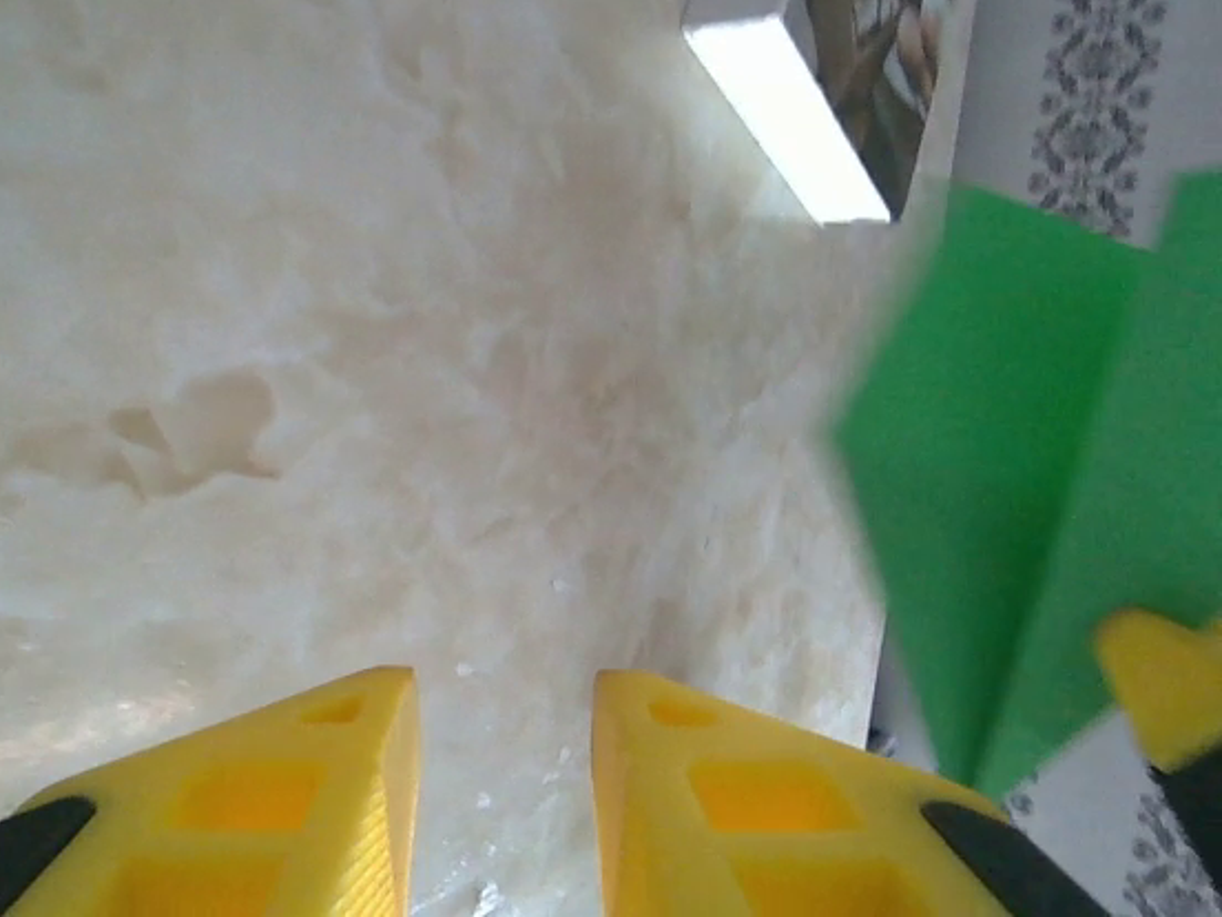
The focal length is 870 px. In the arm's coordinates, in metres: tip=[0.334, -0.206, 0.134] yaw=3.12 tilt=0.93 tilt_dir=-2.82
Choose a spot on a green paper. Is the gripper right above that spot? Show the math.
Green paper: pixel (964, 428)
Going straight down, the gripper lands at: (17, 496)
Gap right in the picture ≈ 0.235 m
Gap up in the picture ≈ -0.010 m (measured parallel to the ground, though from here the point appears above the landing spot)
Picture right, in the arm's axes = (cos(yaw), sin(yaw)) = (cos(3.12), sin(3.12)) = (-1.000, 0.022)
Picture up, in the arm's axes = (-sin(yaw), cos(yaw)) = (-0.022, -1.000)
Move = gap right × picture right + gap up × picture up = 0.235 × (-1.000, 0.022) + (-0.010) × (-0.022, -1.000) = (-0.235, 0.015) m
Target = tip + move = (0.334, -0.206) + (-0.235, 0.015) = (0.099, -0.191) m
Length of the move = √((-0.235)² + 0.015²) = 0.235 m
Lined up (within 0.02 m)? 0.235 ≥ 0.02, so no
